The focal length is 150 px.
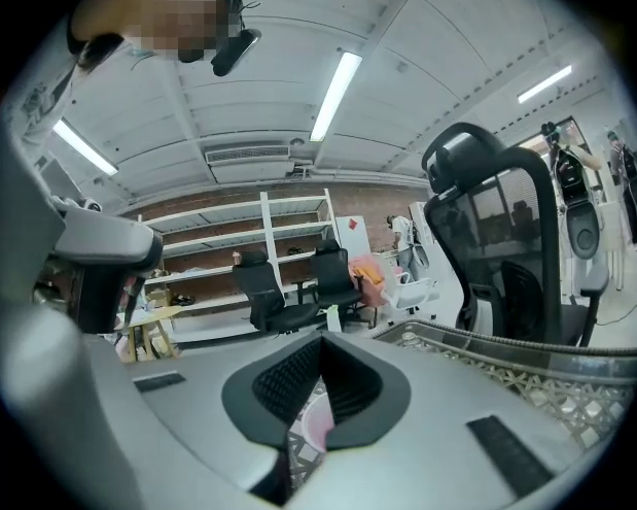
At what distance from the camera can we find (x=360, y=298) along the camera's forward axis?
1.441 metres

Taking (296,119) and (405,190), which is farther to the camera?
(405,190)

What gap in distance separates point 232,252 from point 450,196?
2.566 m

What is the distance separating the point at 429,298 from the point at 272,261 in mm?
1687

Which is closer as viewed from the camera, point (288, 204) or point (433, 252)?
point (288, 204)

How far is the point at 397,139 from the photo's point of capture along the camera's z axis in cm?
220.9

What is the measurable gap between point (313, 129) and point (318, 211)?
4.519 ft

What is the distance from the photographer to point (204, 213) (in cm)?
175.1

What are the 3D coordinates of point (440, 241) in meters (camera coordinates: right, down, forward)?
(0.482, -0.050, 0.515)

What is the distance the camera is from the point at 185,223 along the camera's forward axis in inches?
73.02

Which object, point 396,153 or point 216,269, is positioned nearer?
point 216,269

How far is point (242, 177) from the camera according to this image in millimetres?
2179

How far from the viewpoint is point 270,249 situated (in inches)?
73.88

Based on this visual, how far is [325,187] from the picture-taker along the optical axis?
2834mm

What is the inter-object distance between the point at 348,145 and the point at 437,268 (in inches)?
113.35

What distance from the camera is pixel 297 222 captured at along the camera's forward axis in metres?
2.601

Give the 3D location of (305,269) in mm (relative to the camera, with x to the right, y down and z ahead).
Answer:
(-213, 230, 2457)
